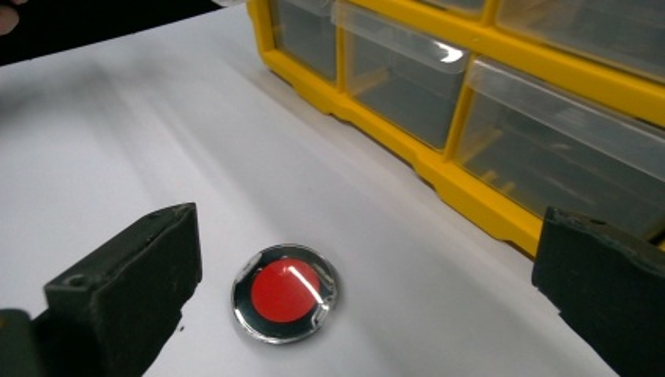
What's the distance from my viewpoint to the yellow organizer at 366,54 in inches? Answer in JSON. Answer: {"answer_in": 10.6}
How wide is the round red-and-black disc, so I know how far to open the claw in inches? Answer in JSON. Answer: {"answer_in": 2.4}
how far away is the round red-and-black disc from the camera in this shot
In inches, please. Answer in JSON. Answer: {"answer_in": 8.2}
